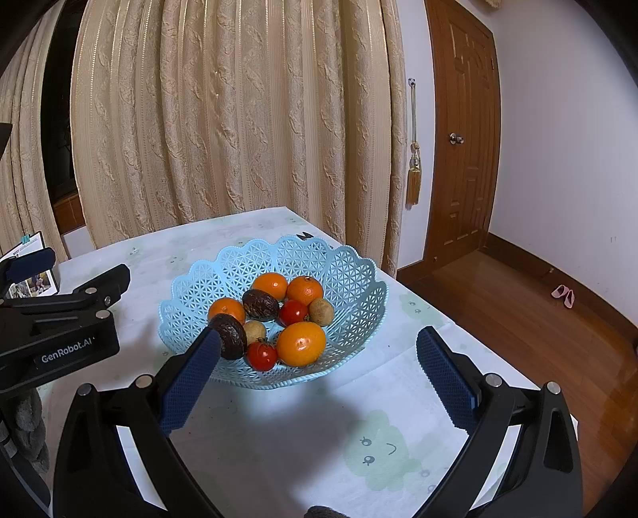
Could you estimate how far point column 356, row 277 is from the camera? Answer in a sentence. The distance from the camera to point column 356, row 277 is 0.26 meters.
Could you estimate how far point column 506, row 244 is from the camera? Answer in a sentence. The distance from the camera to point column 506, row 244 is 1.71 meters.
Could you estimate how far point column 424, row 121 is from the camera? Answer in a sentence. The distance from the camera to point column 424, row 121 is 1.04 meters.
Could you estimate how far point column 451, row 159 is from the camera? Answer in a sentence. The distance from the camera to point column 451, row 159 is 1.25 meters.
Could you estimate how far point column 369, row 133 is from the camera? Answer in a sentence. The distance from the camera to point column 369, row 133 is 0.77 meters.
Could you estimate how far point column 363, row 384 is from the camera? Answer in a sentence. The distance from the camera to point column 363, row 384 is 0.18 meters.
